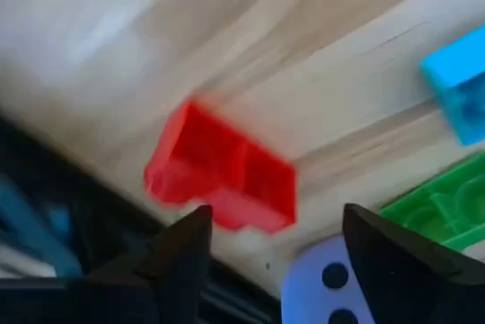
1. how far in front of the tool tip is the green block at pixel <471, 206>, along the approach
The green block at pixel <471, 206> lies ahead of the gripper tips, along the gripper axis, by 2.2 centimeters.
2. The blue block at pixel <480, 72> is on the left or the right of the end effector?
For alignment with the blue block at pixel <480, 72>, the direction of travel is right.
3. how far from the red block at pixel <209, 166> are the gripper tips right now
Measured from the fingertips, the red block at pixel <209, 166> is 3.2 centimeters away.
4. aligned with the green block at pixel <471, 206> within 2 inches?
no
